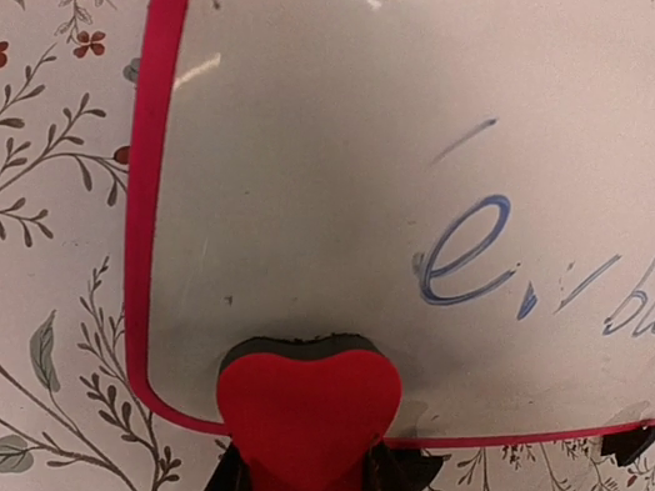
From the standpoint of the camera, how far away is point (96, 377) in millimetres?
127

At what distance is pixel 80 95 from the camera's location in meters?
0.14

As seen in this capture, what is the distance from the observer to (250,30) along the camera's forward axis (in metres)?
0.06

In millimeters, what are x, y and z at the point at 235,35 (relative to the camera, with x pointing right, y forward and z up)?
(-13, 57, 31)

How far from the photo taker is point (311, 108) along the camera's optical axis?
0.215 ft

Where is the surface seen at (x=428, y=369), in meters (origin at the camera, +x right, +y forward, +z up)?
(0.027, 0.110, -0.033)

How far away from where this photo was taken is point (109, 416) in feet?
0.41

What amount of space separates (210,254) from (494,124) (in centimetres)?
5.8

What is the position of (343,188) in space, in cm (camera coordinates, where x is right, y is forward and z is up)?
(0.3, 7.5, 1.0)

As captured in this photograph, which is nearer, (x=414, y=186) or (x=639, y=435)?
(x=414, y=186)

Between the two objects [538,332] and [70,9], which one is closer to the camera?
[538,332]

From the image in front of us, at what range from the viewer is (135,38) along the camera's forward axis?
14.7 centimetres

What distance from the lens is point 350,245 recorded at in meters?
0.08

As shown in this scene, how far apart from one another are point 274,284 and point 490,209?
4.7cm

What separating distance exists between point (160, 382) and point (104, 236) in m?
0.06

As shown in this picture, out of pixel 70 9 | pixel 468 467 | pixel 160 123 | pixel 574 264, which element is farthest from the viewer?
pixel 468 467

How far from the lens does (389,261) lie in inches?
3.39

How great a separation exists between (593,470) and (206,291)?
24.3 cm

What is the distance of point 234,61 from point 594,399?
173 millimetres

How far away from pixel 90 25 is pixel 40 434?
0.16 meters

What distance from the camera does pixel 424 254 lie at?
8.6cm

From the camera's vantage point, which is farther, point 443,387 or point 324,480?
point 443,387

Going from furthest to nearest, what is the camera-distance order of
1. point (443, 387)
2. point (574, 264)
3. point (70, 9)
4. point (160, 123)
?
1. point (70, 9)
2. point (443, 387)
3. point (574, 264)
4. point (160, 123)
